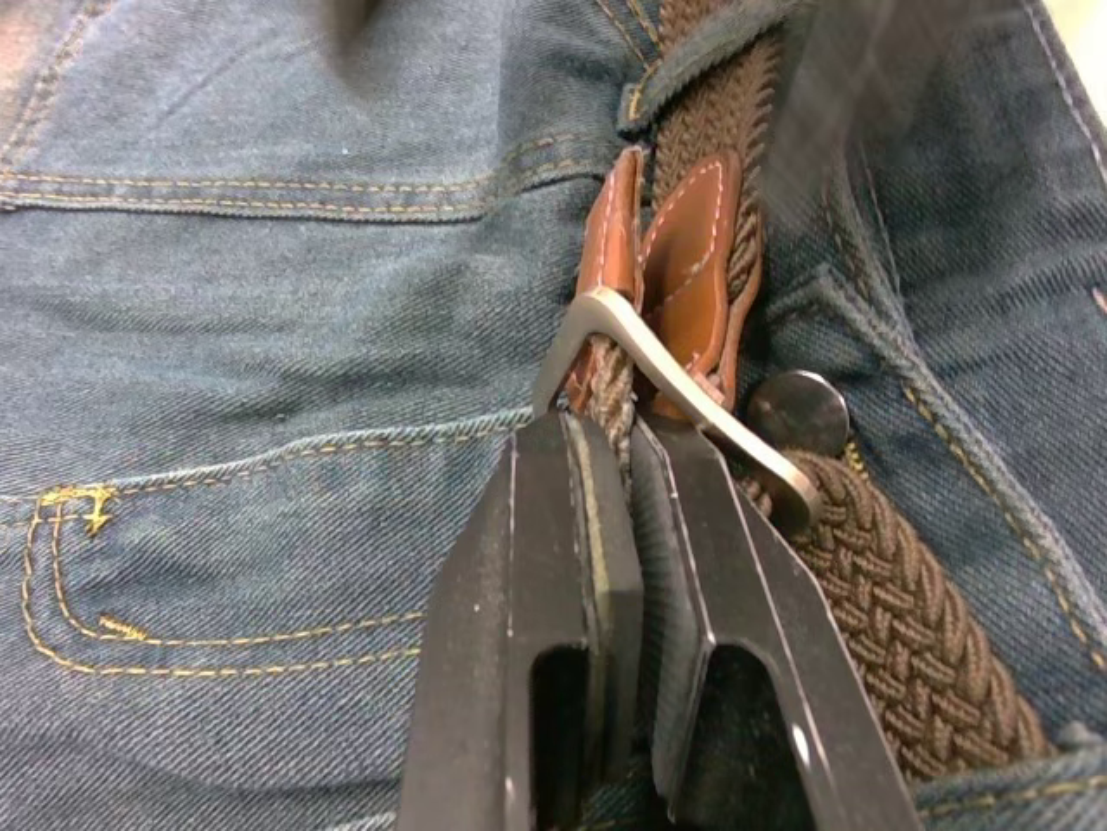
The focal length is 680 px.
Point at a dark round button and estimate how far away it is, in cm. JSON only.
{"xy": [798, 411], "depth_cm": 9.4}
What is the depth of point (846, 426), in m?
0.10
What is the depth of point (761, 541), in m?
0.07
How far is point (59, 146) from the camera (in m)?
0.19
